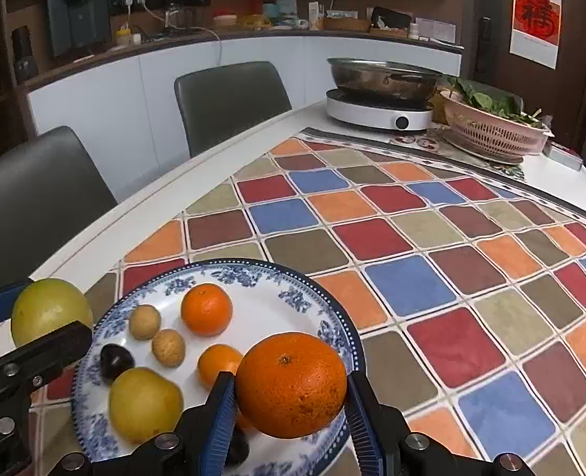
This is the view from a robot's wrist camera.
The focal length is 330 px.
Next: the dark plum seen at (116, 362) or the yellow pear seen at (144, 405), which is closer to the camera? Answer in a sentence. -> In the depth comparison of the dark plum seen at (116, 362) and the yellow pear seen at (144, 405), the closer one is the yellow pear.
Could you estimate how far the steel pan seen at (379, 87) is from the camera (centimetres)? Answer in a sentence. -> The steel pan seen at (379, 87) has a depth from the camera of 59.3 centimetres.
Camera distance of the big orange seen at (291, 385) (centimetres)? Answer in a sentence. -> The big orange seen at (291, 385) has a depth from the camera of 9.2 centimetres.
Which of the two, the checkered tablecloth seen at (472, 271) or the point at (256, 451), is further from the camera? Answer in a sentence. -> As for the checkered tablecloth seen at (472, 271) and the point at (256, 451), the farther away is the checkered tablecloth seen at (472, 271).
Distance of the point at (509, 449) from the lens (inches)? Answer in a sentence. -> Measured from the camera, the point at (509, 449) is 5.9 inches away.
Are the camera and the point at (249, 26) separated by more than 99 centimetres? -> yes
